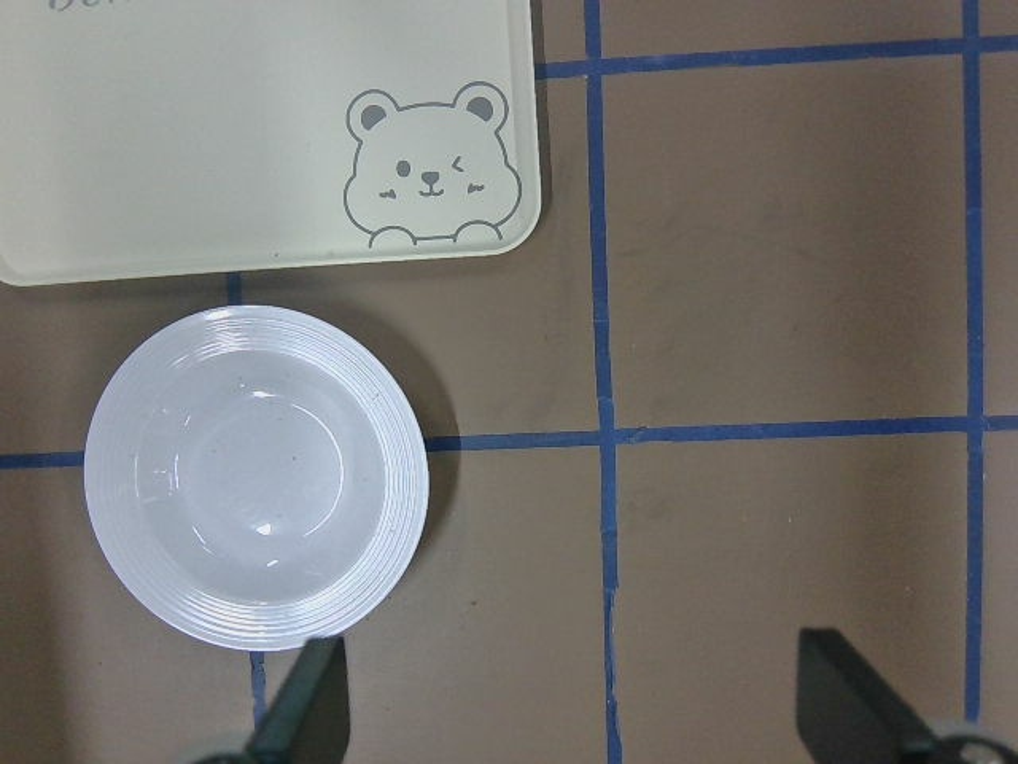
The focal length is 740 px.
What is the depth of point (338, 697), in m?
0.142
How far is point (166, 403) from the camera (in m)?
0.483
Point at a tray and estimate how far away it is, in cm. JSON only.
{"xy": [185, 136], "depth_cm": 49.1}
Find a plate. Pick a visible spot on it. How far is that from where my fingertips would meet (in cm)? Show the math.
Where the fingertips would meet: at (566, 648), depth ≈ 16.0 cm
Plate: at (256, 462), depth ≈ 50.1 cm
Ahead = object depth − fingertip depth = 50.1 − 16.0 = 34.1 cm
Right of the fingertips ≈ -18.5 cm
Down from the fingertips ≈ -0.3 cm
Total distance = √(ahead² + right² + down²) = √(34.1² + (-18.5)² + (-0.3)²) = 38.8 cm
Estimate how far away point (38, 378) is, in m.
0.511
